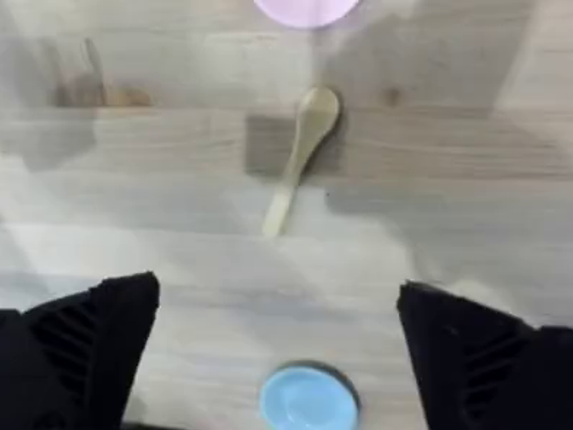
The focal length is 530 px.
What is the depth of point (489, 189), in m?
0.337
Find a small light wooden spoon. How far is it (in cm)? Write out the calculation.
Location: (318, 108)
Edges: (262, 224), (330, 89)
Size in pixels = √((330 - 262)² + (224 - 89)²) = 151 px
Physical size ≈ 10.4 cm
Depth = focal length · physical size / size in pixels = 530 · 10.4 / 151 = 36.5 cm
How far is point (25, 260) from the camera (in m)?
0.443
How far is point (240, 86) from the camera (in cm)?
34.2
